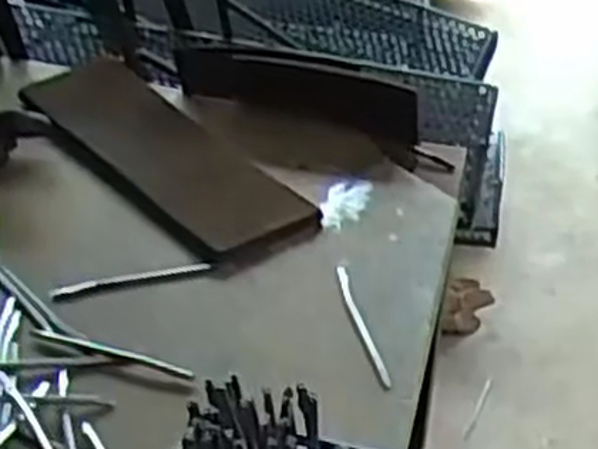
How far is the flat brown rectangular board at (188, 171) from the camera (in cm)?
75.4
